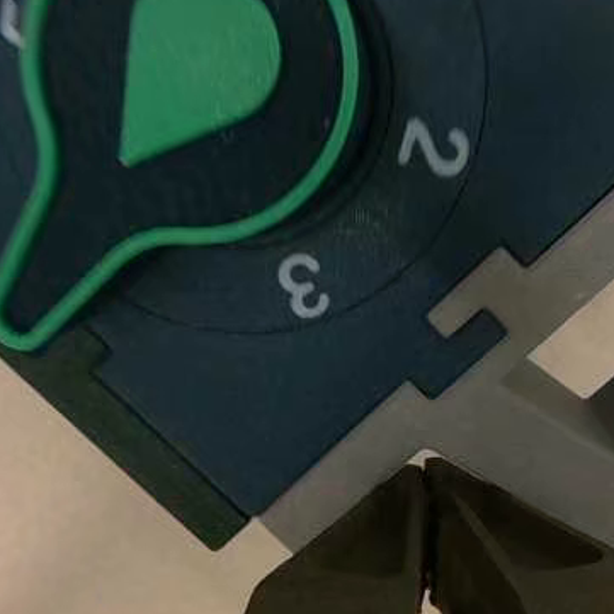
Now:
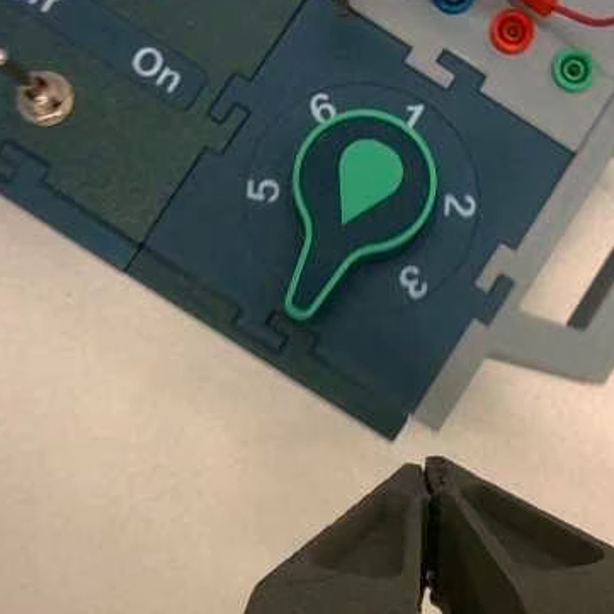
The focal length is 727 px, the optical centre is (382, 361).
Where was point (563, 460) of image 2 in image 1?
out of view
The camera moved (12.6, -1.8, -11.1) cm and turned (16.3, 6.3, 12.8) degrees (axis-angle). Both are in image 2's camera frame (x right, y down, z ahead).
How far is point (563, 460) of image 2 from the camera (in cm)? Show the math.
In image 1: out of view, so can't triangulate
Depth by eye ≈ 31.7 cm
